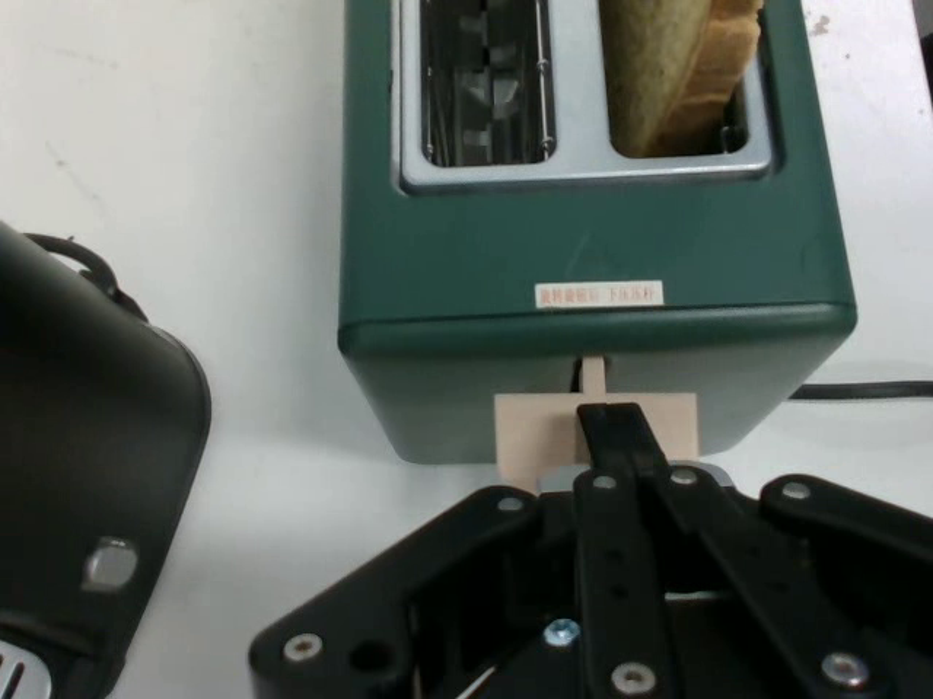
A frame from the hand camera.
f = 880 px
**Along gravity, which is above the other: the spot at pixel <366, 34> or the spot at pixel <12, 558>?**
the spot at pixel <366, 34>

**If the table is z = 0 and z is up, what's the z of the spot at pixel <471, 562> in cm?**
22.0cm

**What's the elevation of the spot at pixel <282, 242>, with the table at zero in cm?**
0.0cm

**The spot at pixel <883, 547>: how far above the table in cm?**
21.7cm

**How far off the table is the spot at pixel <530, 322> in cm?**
15.9cm

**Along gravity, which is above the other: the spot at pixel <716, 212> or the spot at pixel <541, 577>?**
the spot at pixel <541, 577>

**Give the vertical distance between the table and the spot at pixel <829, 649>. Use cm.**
25.2cm

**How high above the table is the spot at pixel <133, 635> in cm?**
0.0cm

